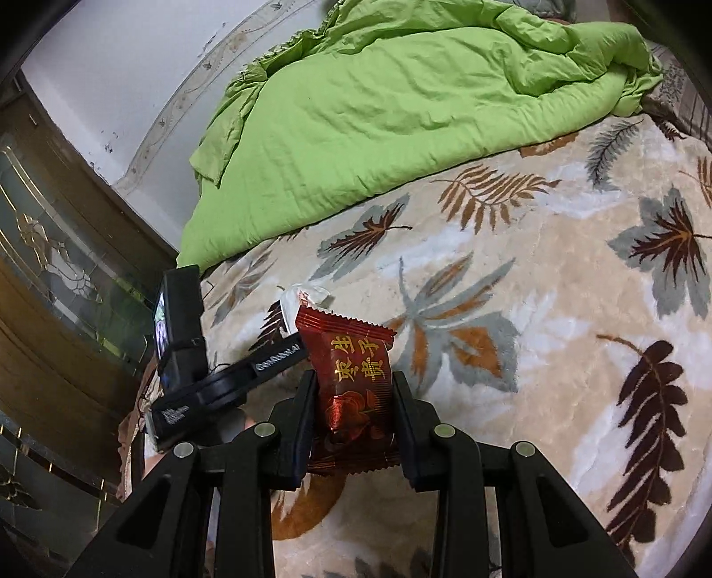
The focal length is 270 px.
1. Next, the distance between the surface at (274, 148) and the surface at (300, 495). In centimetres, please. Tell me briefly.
54.6 cm
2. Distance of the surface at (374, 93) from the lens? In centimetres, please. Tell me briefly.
Approximately 37.9 cm.
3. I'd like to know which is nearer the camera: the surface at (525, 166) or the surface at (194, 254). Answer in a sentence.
The surface at (525, 166) is closer.
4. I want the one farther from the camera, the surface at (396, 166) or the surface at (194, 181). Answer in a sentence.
I think the surface at (194, 181).
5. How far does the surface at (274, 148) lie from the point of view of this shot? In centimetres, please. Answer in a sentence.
It's 45.4 cm away.
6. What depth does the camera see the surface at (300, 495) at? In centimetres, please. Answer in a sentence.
The camera is 17.1 cm from the surface at (300, 495).
